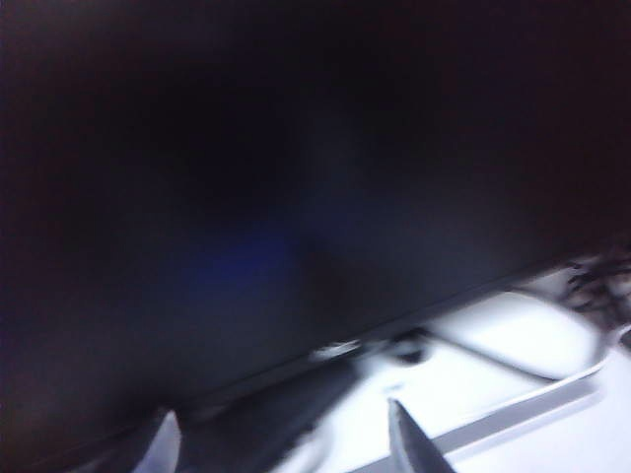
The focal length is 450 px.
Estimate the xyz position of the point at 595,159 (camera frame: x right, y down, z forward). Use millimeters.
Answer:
(186, -54, 309)

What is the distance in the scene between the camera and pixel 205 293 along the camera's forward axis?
10.86 inches

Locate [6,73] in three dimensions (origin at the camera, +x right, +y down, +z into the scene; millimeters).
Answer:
(-143, -74, 201)

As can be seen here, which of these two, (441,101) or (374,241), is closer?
(441,101)

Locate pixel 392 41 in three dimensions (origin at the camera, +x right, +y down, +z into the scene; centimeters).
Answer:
(3.7, -10.4, 23.9)

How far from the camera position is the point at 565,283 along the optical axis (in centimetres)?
46.5

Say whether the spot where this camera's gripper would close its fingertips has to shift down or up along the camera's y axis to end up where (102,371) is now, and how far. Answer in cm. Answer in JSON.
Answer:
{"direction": "down", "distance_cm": 4.6}

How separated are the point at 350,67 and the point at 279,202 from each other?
0.276ft

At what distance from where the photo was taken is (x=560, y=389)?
1.123ft

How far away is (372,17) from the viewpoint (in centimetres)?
23.1

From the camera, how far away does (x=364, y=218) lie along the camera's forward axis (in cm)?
28.2

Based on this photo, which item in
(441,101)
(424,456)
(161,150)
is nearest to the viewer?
(424,456)

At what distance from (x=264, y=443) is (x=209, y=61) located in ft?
0.917

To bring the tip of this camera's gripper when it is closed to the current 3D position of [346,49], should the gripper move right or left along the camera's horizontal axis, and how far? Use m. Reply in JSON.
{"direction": "right", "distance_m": 0.021}

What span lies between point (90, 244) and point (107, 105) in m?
0.076

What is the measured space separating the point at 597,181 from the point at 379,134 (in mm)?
173

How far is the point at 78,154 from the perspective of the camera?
0.732 ft

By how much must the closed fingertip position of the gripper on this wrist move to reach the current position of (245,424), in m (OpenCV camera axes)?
(-0.054, 0.113, 0.268)

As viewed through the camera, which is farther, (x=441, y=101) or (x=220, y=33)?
(x=441, y=101)

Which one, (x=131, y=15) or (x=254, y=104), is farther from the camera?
(x=254, y=104)

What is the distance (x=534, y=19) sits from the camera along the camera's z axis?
10.02 inches

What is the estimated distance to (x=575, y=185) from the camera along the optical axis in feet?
1.034

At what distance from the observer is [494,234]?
315mm

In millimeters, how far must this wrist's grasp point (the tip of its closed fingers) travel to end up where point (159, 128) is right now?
178

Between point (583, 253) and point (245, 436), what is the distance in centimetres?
29.9

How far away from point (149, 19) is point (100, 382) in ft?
0.712

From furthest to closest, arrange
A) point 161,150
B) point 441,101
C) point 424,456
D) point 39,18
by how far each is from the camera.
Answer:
point 441,101 > point 161,150 > point 39,18 > point 424,456
